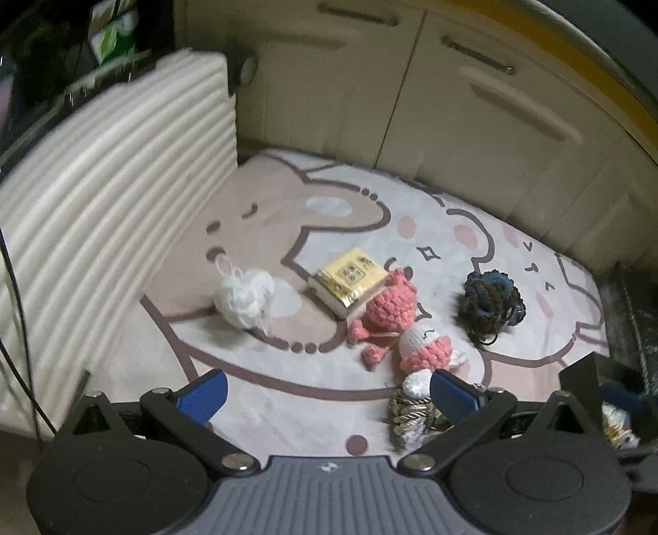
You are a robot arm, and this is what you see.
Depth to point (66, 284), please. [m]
0.193
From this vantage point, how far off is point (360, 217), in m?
0.432
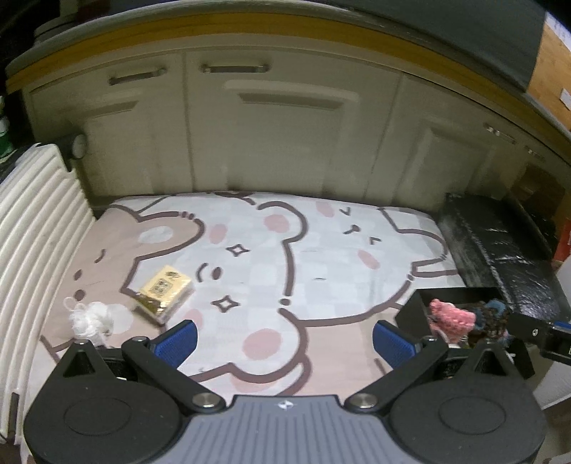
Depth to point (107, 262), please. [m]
0.381
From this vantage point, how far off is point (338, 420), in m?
0.054
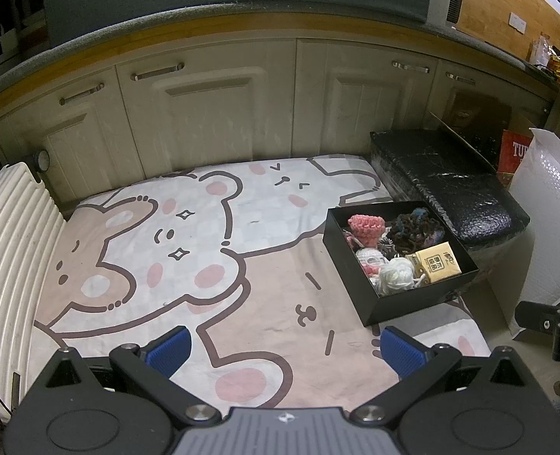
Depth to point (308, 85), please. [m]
0.559
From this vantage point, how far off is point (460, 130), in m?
0.684
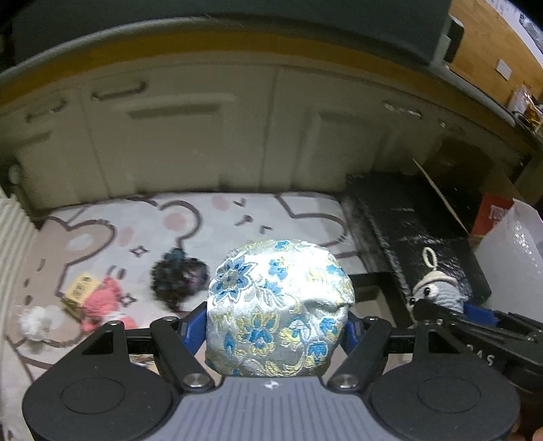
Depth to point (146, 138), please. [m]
0.404
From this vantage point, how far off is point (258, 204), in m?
0.538
